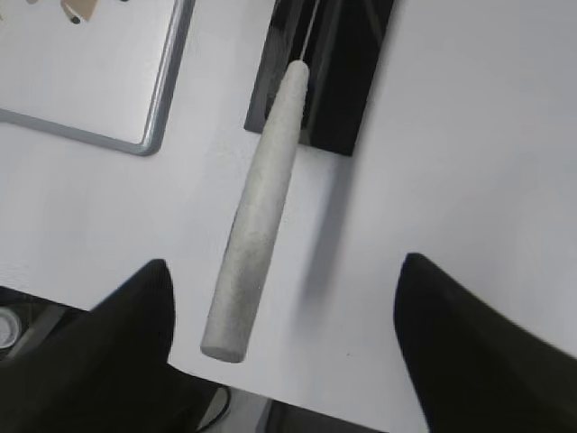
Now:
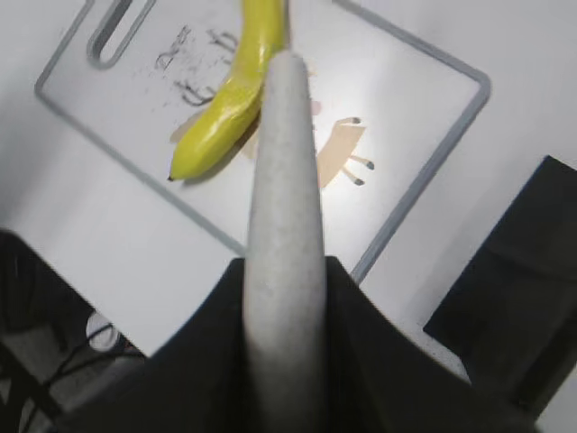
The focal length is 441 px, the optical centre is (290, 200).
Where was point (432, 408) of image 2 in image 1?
on the gripper
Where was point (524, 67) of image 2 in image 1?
out of view
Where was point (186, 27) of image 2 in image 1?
out of view
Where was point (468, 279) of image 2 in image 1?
[270, 58]
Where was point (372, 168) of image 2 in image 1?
out of view
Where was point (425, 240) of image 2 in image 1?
[218, 36]
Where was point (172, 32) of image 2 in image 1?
out of view
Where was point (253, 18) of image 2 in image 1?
out of view
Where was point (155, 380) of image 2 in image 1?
on the gripper
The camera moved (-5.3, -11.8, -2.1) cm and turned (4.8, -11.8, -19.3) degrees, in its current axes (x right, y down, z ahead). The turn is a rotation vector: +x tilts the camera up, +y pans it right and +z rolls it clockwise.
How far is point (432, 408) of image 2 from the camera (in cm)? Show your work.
Match in image 1: it moves with the camera, so can't triangulate
Estimated depth ≈ 5.8 cm
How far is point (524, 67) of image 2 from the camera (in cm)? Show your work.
Match in image 1: out of view, so can't triangulate
Estimated depth ≈ 32.7 cm
